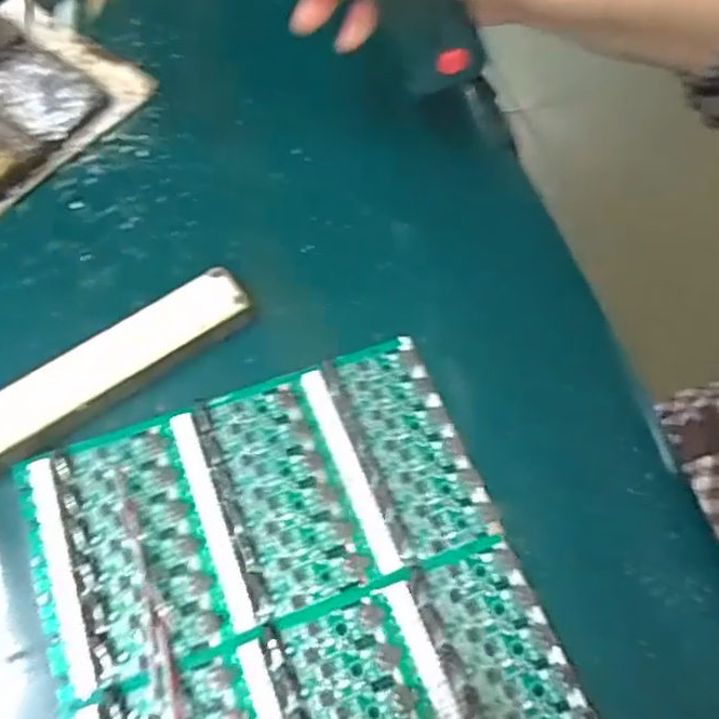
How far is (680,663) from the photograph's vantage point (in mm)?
280

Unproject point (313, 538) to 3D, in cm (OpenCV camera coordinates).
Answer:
(-2.0, 7.6, 28.7)

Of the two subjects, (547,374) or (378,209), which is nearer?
(547,374)

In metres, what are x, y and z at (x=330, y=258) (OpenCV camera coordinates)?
(-0.016, -0.053, 0.356)

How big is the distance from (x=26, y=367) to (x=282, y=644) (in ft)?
0.566

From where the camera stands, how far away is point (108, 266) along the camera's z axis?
337 mm

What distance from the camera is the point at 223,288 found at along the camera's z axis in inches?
12.66

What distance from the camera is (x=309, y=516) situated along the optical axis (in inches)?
11.46

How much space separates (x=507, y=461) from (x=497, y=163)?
184 mm

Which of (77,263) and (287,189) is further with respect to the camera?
(287,189)

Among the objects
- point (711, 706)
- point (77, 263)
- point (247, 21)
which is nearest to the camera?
point (711, 706)

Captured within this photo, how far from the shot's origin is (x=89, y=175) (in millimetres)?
365

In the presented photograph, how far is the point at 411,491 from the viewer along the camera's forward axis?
30.1 cm

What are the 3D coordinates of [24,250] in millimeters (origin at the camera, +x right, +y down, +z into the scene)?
(-173, -56, 336)

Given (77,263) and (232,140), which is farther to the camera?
(232,140)

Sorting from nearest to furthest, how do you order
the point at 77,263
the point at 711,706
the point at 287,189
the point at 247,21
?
1. the point at 711,706
2. the point at 77,263
3. the point at 287,189
4. the point at 247,21

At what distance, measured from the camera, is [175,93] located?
397 mm

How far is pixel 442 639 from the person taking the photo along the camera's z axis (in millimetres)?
273

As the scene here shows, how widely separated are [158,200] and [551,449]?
0.239m

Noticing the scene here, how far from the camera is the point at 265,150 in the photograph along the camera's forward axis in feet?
1.263

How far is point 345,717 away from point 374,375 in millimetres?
146

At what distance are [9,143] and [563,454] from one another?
0.331 m

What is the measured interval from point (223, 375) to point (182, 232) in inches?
3.44
